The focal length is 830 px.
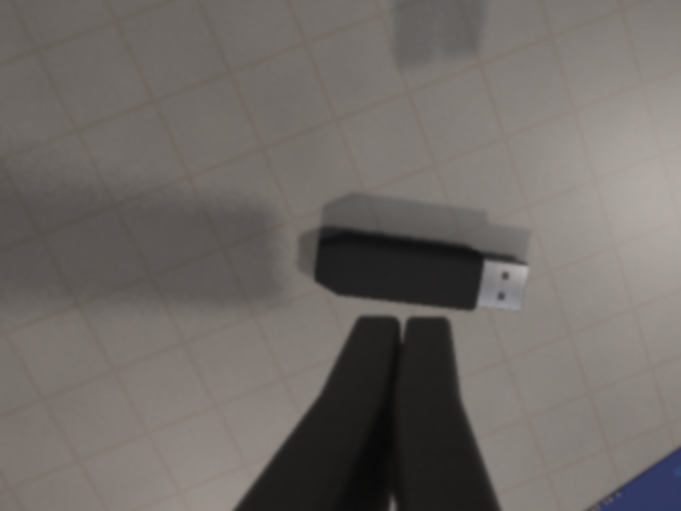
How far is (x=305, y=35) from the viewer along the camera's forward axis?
0.194 meters

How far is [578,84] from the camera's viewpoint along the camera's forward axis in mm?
199

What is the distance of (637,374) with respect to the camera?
0.217 m

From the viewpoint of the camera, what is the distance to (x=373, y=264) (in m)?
0.196

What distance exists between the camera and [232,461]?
0.714 ft

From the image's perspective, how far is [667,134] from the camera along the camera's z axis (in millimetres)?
202

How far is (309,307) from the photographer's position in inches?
8.23

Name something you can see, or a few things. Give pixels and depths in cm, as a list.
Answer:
- plug [418,272]: 19.7 cm

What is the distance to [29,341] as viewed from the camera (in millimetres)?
208
